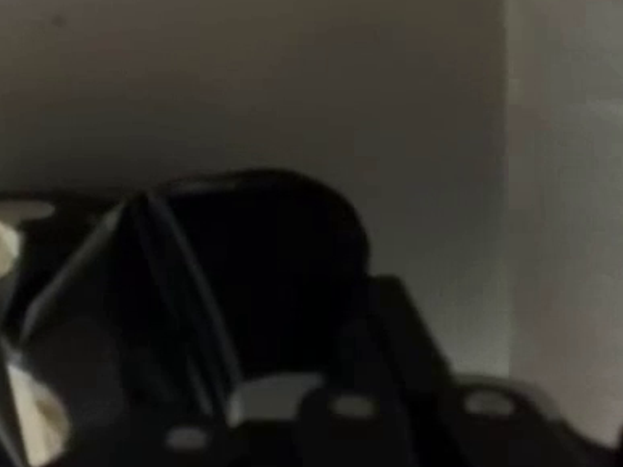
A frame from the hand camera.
What's the camera's distance to pixel (443,422)? Measure in metres. A rough figure will do. Return JSON.

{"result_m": 0.13}

What's the camera's distance to pixel (49,21)? Measure in metres. A rough figure will do. Return JSON.

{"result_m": 0.20}

What's the camera's distance to pixel (63,311)? Measure in metres. A rough figure will do. Return JSON.

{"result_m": 0.17}

What's the camera's distance to pixel (588,160)? Measure in metres. A rough figure will do. Return JSON.

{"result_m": 0.19}

